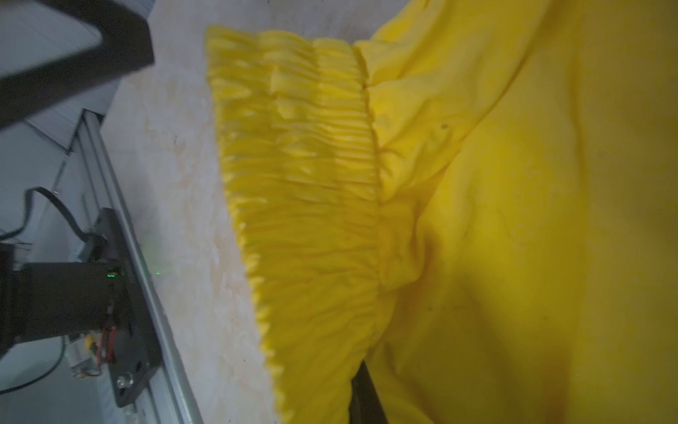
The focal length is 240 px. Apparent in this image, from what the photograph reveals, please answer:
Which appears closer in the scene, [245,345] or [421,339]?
[421,339]

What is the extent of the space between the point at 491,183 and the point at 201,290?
0.677 feet

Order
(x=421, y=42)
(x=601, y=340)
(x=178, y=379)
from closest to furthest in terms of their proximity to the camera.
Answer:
(x=601, y=340) < (x=421, y=42) < (x=178, y=379)

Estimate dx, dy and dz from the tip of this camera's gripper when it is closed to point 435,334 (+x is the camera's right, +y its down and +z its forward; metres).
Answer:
(0.038, -0.006, 0.007)

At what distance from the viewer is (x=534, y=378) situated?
0.085m

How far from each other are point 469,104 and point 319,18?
125 mm

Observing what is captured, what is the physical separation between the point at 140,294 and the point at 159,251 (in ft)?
0.138

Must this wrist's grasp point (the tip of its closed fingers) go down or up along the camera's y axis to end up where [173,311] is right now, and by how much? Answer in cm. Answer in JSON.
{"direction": "down", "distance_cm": 2.3}

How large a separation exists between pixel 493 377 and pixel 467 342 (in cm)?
1.4

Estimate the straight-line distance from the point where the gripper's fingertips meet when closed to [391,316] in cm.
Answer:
2.5

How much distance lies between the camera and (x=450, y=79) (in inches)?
3.72

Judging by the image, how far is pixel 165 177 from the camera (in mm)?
237

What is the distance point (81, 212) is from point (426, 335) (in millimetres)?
464

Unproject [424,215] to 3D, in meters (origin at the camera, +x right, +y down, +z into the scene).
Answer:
(0.038, -0.002, 0.101)

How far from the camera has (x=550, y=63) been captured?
0.090 metres

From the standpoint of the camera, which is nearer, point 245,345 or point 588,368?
point 588,368

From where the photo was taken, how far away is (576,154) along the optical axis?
8.5cm

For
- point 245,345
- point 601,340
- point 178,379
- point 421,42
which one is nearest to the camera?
point 601,340

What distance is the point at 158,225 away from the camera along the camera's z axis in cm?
23.2

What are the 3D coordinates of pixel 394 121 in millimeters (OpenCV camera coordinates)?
(24, -37, 96)

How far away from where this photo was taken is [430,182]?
0.102 metres

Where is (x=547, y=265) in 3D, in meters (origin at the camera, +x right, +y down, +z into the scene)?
(0.077, 0.015, 0.085)

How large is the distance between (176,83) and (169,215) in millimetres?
130

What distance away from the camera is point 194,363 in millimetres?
186

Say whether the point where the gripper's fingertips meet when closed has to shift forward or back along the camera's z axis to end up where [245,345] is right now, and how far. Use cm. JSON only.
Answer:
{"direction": "forward", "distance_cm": 6.8}

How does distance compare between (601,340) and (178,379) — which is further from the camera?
(178,379)

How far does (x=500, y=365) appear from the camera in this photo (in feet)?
0.299
